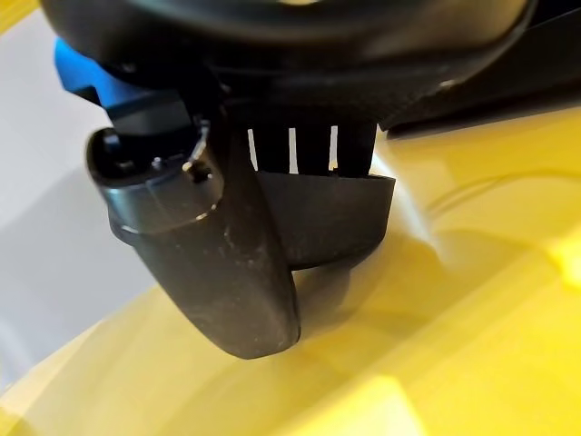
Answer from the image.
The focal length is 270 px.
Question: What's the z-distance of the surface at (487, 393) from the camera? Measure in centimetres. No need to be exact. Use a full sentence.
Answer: The surface at (487, 393) lies at roughly 7cm from the camera.

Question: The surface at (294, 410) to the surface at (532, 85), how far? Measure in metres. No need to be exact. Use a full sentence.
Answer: The distance from the surface at (294, 410) to the surface at (532, 85) is 0.13m.

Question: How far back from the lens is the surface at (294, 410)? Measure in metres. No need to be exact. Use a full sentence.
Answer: In camera coordinates, the surface at (294, 410) has a depth of 0.09m.

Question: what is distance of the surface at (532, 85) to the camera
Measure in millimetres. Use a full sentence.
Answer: In this image, the depth of the surface at (532, 85) is roughly 87mm.

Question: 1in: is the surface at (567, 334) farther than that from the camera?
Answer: yep

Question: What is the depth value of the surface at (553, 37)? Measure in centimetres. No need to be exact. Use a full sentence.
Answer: The depth of the surface at (553, 37) is 11cm.

